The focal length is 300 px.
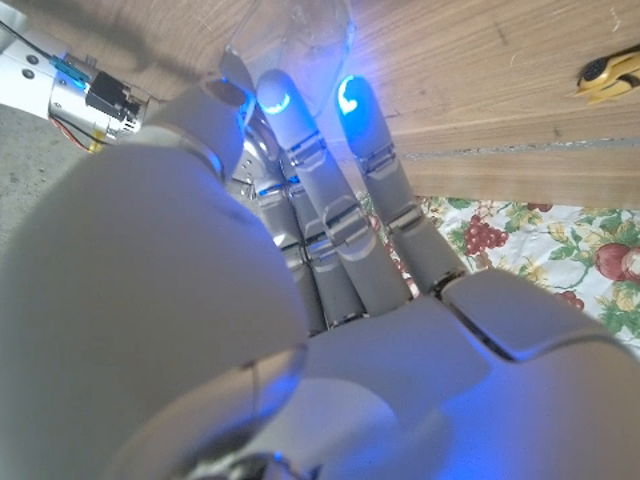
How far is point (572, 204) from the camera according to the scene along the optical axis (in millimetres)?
495

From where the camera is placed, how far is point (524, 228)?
1.842 ft

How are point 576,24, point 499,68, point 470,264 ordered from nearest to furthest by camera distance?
point 576,24 → point 499,68 → point 470,264

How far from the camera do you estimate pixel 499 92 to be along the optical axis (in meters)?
0.26

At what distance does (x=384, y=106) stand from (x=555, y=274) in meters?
0.43

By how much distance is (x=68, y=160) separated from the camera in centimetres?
68.8

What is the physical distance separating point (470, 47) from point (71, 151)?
0.80 m

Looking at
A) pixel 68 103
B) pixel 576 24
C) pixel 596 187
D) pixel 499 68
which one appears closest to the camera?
pixel 576 24

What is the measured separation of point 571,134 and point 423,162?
0.744 ft

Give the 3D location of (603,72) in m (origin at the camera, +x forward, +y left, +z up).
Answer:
(0.188, -0.190, 0.103)

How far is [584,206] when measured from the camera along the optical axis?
0.48 meters

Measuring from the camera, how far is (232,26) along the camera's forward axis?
28.2 centimetres

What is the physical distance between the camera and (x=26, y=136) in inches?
25.60

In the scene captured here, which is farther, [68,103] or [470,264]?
[470,264]

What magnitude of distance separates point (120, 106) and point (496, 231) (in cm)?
64.9

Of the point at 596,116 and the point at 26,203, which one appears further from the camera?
the point at 26,203

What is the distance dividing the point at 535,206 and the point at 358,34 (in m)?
0.51

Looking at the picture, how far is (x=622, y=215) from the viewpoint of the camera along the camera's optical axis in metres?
0.45

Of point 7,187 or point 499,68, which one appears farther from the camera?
point 7,187

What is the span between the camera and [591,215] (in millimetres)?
481

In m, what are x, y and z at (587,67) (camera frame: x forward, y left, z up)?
(0.202, -0.192, 0.113)

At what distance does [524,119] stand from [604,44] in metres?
0.11

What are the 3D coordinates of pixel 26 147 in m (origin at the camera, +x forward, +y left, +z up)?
(0.652, 0.589, 0.171)
